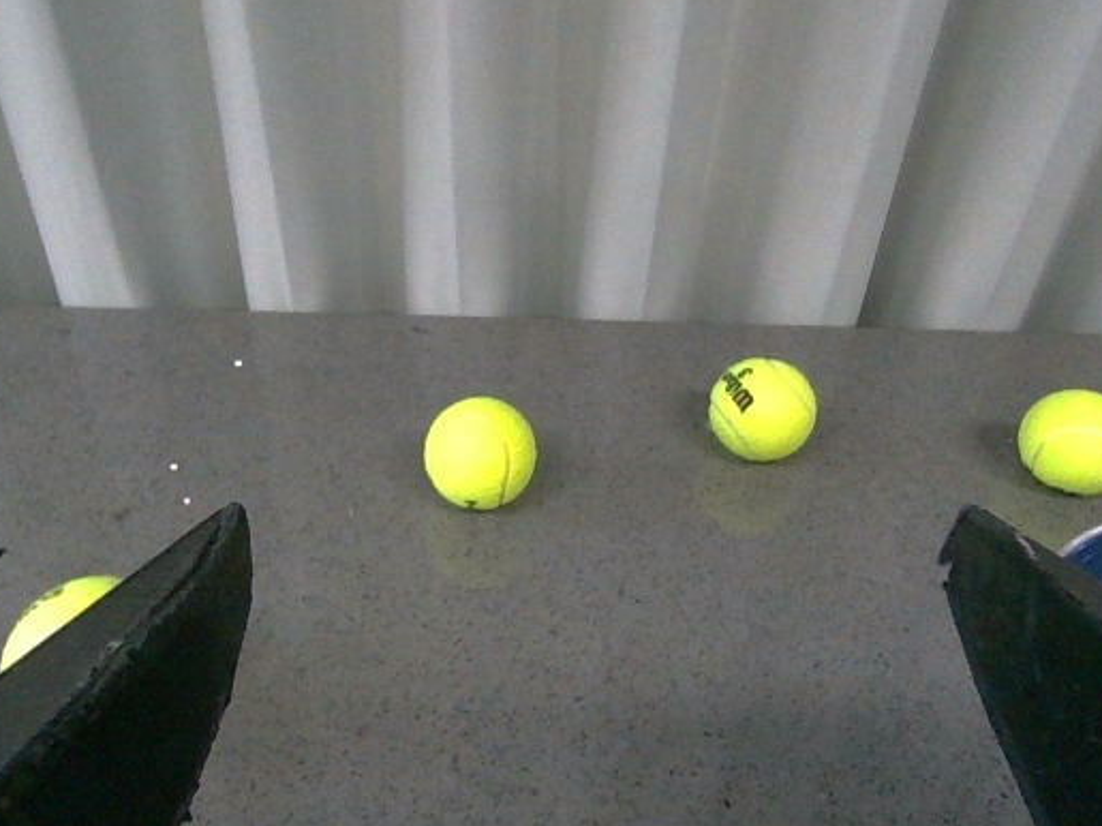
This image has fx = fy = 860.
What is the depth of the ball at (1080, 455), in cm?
55.1
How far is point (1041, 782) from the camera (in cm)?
8.5
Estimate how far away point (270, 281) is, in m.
0.707
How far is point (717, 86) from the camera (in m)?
0.644
